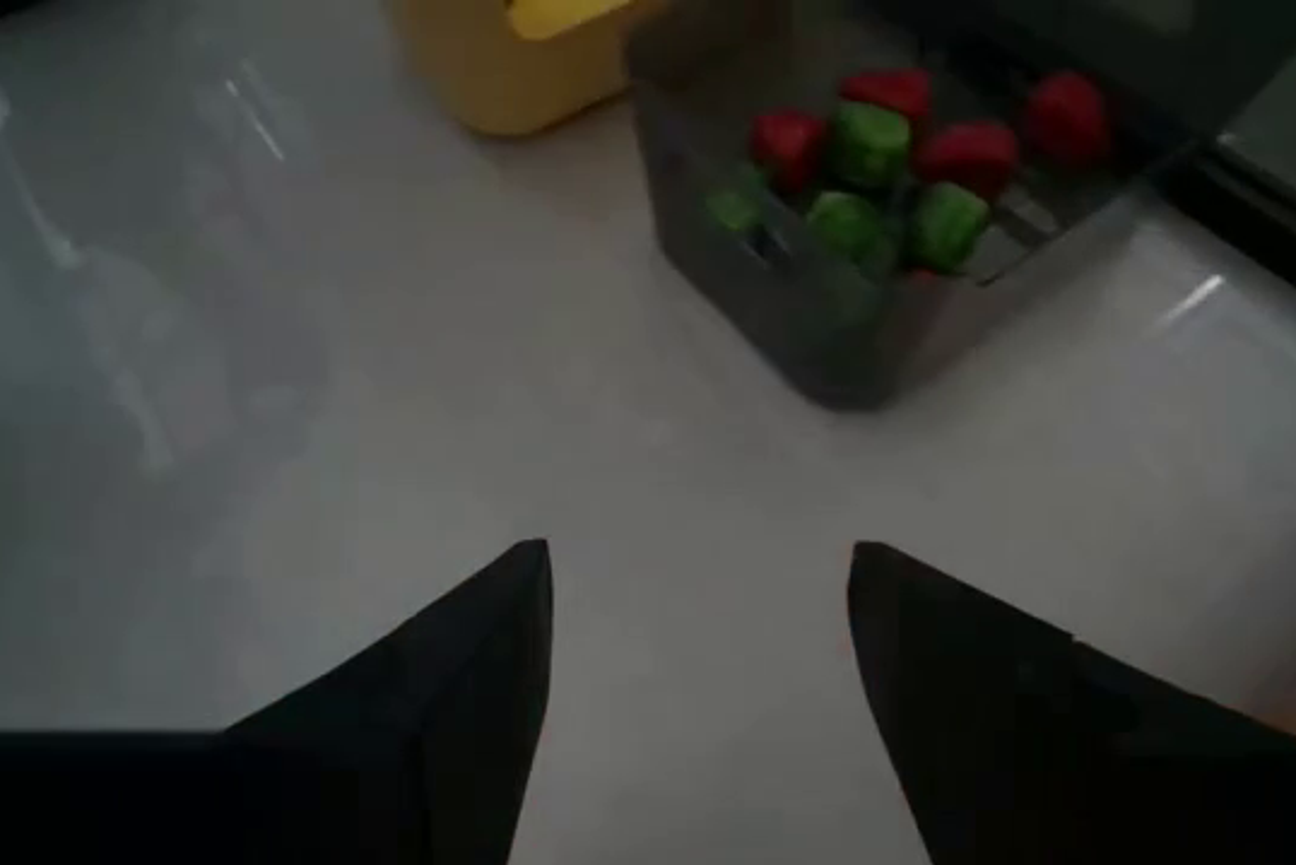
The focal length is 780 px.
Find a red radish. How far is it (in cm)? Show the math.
Pixel: (786, 131)
Endpoints: (752, 138), (818, 160)
Size in the image = √((818 - 752)² + (160 - 138)²) = 70 px
True size ≈ 2.7 cm
Distance from the camera = focal length · true size / size in the image = 780 · 2.7 / 70 = 30.1 cm
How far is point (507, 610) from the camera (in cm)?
8.1
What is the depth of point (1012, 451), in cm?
26.2
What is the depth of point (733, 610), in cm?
24.0
